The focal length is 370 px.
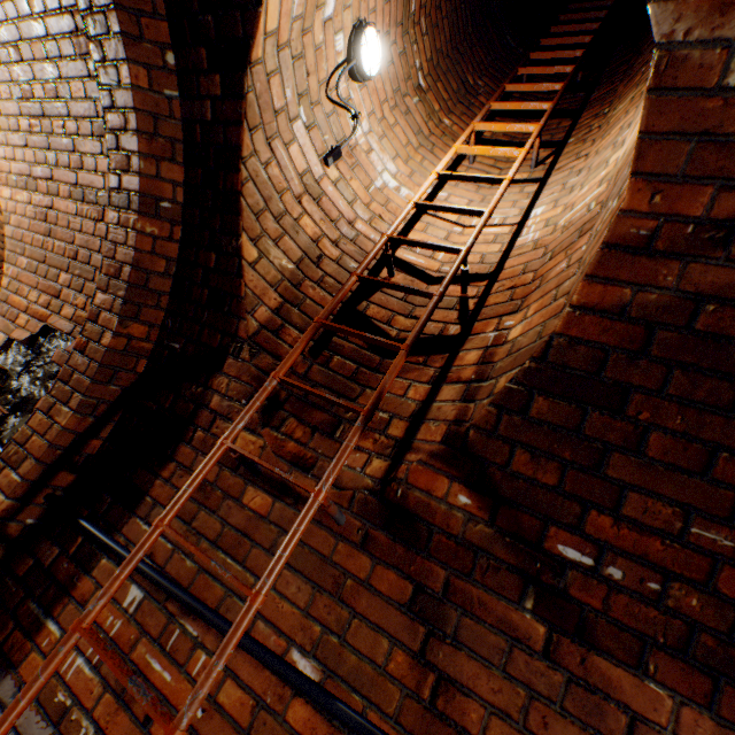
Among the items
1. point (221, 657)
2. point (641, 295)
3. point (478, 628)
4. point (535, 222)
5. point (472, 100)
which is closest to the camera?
point (221, 657)

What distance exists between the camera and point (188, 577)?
1472mm

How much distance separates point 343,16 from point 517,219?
1.37 m

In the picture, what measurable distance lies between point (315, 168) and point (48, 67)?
5.61ft

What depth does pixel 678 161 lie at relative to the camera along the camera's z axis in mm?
944

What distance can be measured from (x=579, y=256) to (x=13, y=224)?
12.5 feet

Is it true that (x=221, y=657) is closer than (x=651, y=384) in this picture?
Yes

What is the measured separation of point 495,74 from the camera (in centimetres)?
321

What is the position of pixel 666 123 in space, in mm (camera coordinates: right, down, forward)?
(760, -620, 933)

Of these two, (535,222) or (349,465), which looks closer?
(349,465)

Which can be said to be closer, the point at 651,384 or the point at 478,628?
the point at 651,384

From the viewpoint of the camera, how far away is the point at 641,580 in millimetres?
1028

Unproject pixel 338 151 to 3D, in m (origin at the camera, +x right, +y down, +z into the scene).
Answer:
(-0.16, -1.22, 2.07)

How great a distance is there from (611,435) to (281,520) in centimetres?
120

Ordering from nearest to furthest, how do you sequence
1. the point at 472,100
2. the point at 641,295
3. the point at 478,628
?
the point at 641,295 < the point at 478,628 < the point at 472,100

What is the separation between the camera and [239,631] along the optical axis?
3.17 ft

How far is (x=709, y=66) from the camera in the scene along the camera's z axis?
87 cm

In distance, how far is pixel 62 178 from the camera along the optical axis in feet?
7.89

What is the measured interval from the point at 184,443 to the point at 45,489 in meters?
0.69

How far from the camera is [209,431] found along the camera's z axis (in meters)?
1.71

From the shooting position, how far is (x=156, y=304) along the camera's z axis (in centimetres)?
193

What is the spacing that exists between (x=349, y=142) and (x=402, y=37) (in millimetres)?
904

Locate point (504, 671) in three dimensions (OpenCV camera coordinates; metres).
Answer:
(0.41, 0.90, 1.08)
